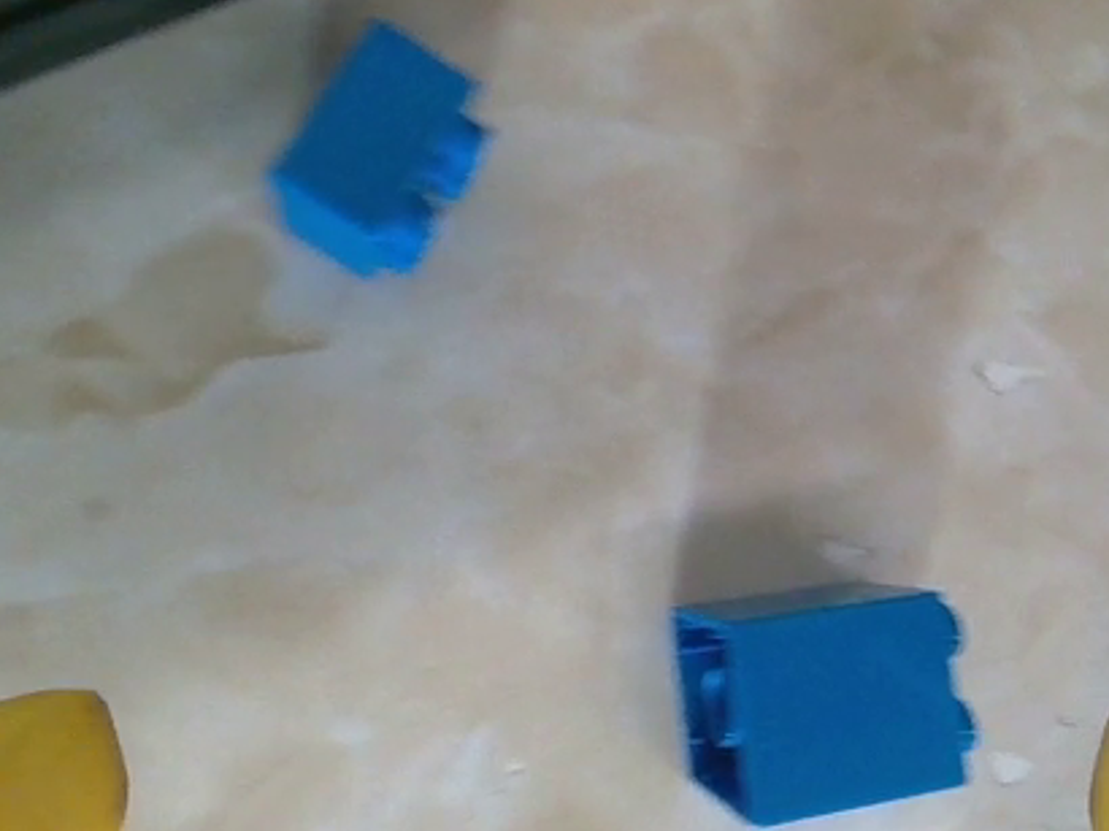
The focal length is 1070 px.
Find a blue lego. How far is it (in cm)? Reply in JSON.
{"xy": [823, 707], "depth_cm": 16.9}
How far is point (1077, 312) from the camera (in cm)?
22.7
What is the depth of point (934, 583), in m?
0.210
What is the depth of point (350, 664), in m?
0.183
